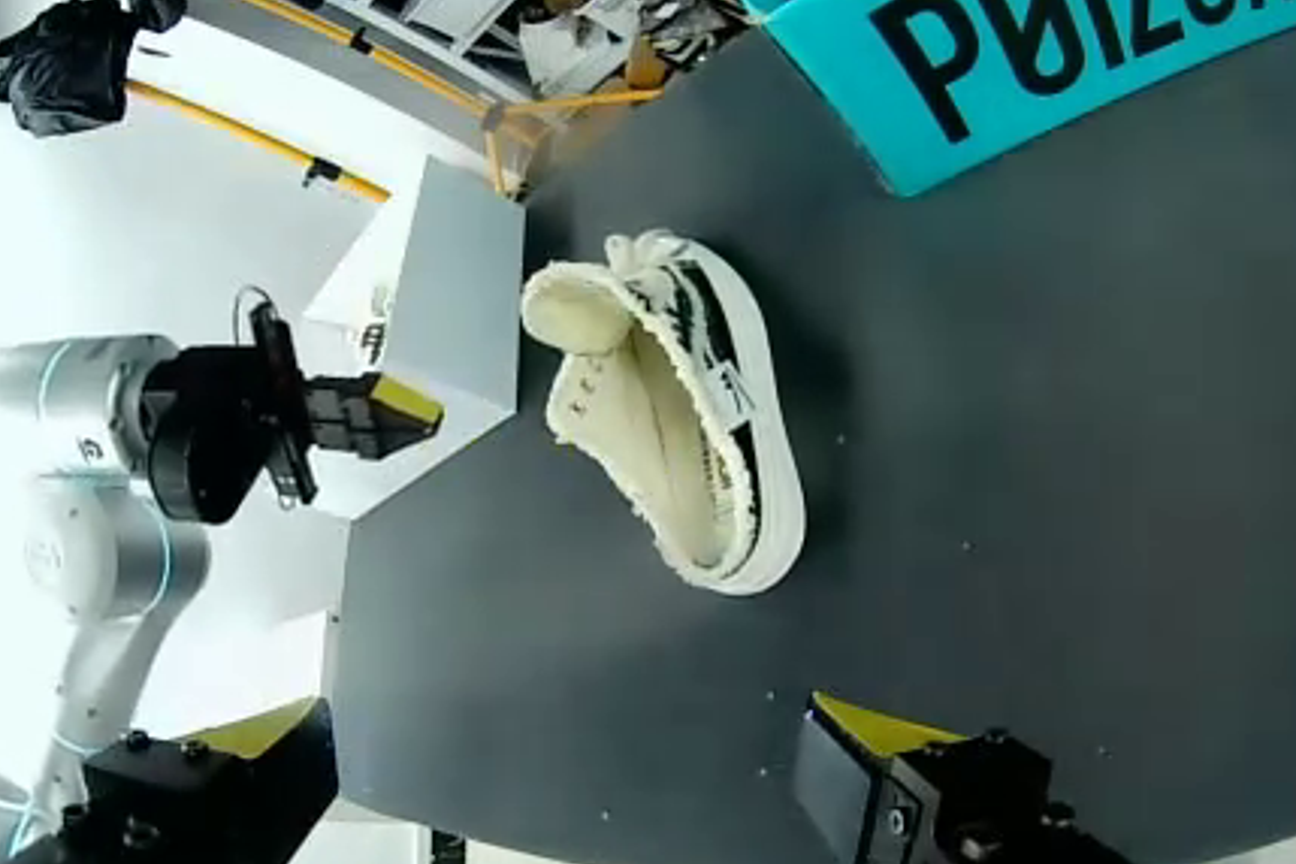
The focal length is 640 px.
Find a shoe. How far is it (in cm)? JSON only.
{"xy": [678, 463], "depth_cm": 36.7}
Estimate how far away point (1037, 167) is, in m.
0.251
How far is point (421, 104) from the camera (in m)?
1.998
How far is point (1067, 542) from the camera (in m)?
0.217
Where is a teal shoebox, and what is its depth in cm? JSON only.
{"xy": [986, 25], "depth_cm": 19.8}
